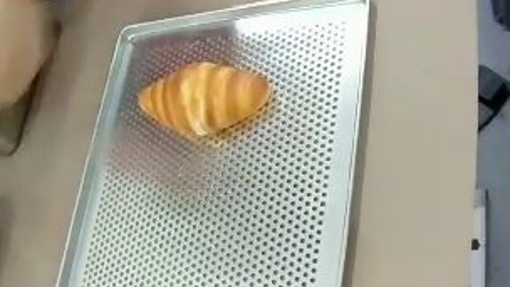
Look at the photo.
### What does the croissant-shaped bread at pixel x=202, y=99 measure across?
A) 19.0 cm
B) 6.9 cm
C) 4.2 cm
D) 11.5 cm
B)

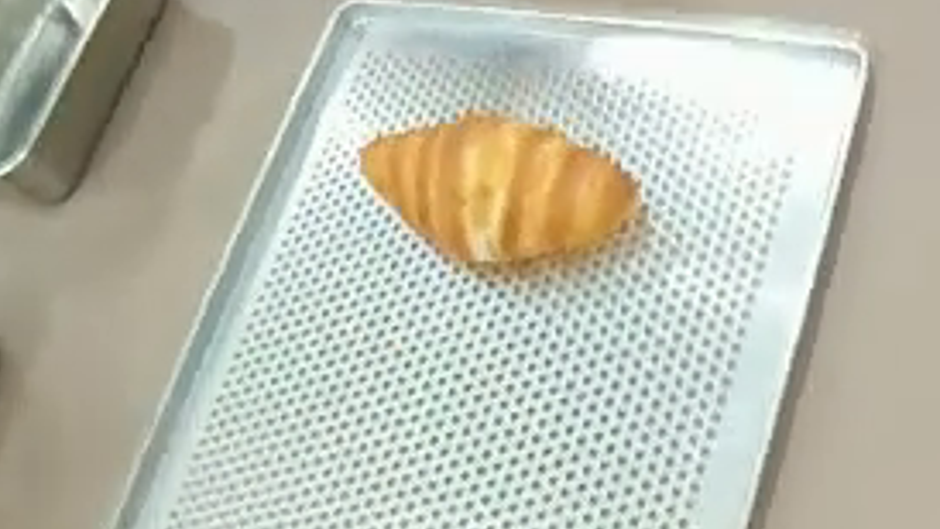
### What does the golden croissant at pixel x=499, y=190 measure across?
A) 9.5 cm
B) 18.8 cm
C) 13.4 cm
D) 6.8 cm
D)

